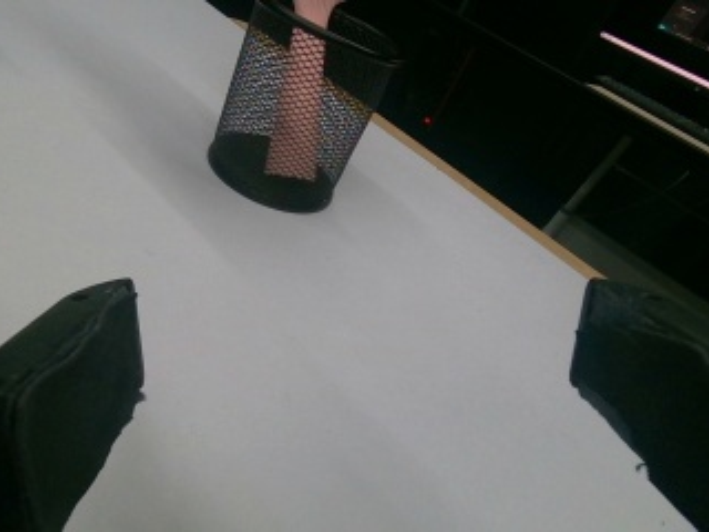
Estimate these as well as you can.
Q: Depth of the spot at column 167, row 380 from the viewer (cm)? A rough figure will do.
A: 16 cm
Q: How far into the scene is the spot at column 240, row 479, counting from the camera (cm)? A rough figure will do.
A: 15 cm
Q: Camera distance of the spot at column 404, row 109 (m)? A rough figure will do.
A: 2.05 m
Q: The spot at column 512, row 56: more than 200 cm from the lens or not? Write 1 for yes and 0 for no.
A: 0
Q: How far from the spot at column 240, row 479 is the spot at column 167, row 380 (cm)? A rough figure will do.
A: 4 cm
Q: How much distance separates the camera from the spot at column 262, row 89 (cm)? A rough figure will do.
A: 25 cm
